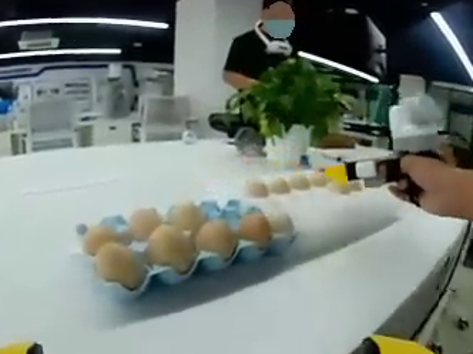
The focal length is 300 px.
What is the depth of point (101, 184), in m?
0.661
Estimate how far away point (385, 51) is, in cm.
170.1
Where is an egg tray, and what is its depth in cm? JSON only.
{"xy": [164, 276], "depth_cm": 28.1}
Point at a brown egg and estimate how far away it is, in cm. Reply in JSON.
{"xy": [214, 238], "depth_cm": 29.8}
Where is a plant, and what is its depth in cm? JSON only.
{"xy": [294, 93], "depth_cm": 80.3}
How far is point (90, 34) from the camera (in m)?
5.533
